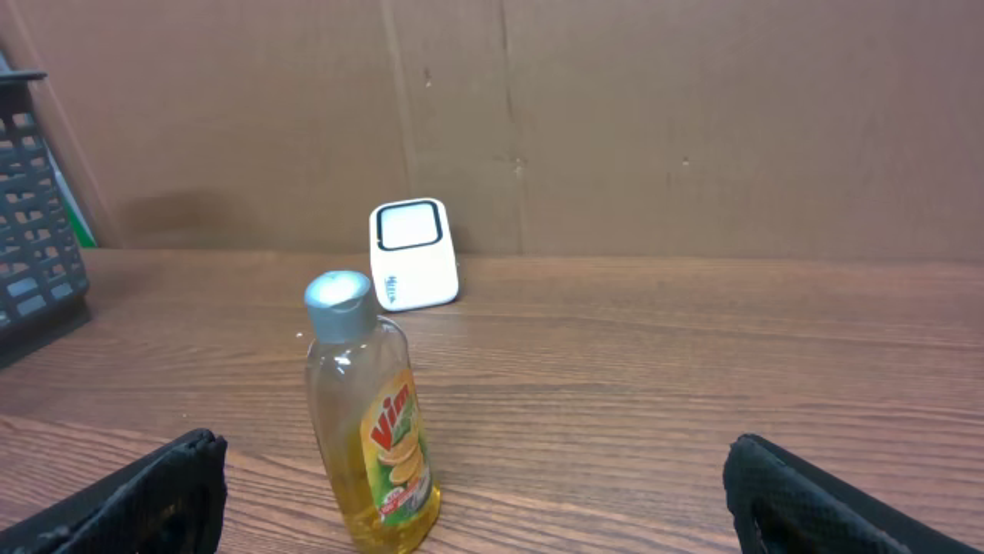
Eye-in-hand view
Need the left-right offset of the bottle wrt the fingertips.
left 0.060 m
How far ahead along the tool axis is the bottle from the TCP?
0.119 m
